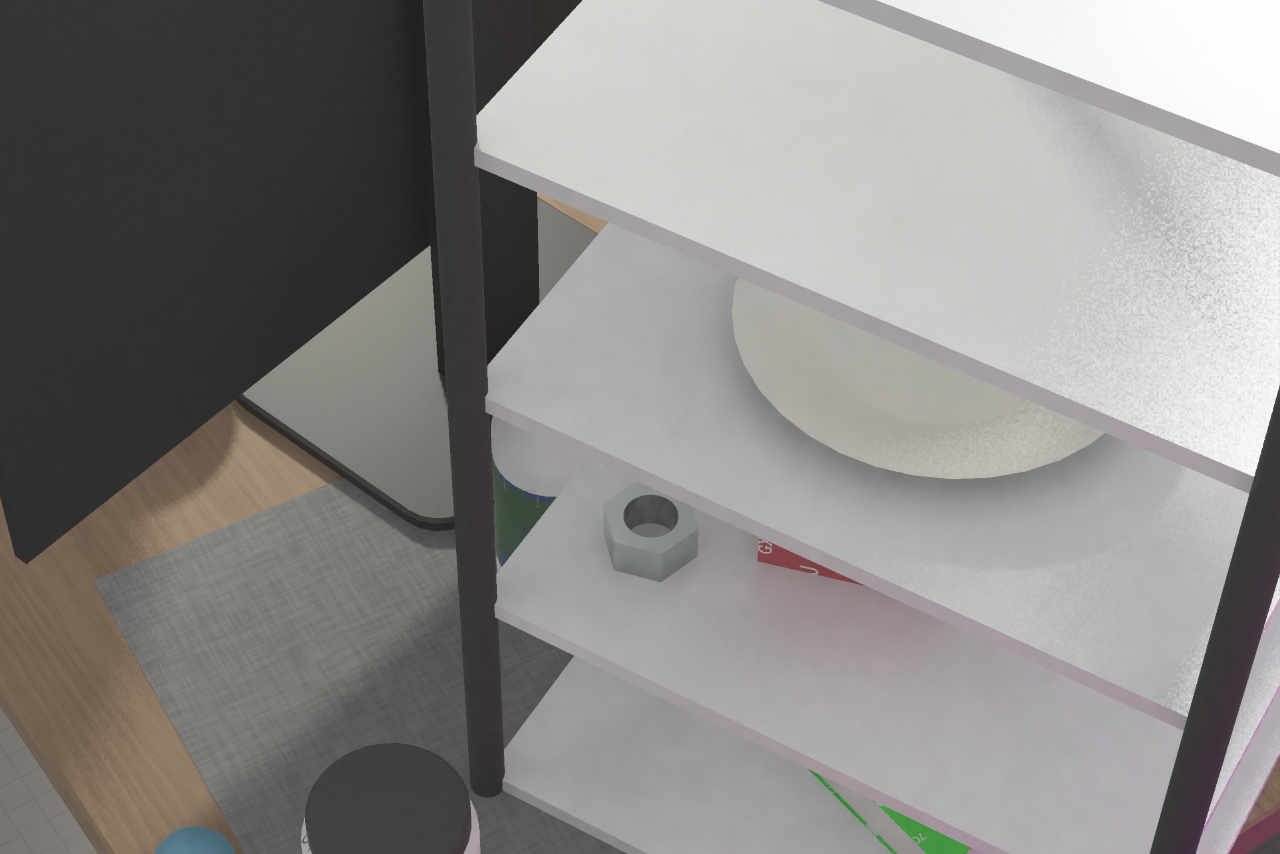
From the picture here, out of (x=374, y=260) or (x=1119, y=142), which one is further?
(x=374, y=260)

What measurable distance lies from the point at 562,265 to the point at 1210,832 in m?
0.48

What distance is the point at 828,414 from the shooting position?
1.11 metres

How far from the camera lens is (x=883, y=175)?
1.02 m

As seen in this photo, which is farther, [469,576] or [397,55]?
[397,55]

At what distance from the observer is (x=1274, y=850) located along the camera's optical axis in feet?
6.93

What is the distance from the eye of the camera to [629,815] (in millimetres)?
1326

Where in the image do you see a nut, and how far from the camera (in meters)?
[648, 550], 1.229 meters

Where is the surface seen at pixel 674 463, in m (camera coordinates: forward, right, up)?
(1.108, 0.014, -0.014)

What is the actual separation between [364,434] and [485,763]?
234 mm

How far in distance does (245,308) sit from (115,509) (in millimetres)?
180

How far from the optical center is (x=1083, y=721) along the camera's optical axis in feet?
3.93

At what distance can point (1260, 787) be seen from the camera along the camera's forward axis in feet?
4.40

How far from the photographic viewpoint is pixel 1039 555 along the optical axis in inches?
42.50

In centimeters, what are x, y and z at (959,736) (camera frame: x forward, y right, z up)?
(119.1, 13.6, -13.2)

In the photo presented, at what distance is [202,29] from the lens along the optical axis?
3.936ft

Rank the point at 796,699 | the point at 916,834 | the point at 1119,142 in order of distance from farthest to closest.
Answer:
the point at 916,834
the point at 796,699
the point at 1119,142

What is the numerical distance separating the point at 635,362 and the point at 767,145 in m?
0.15
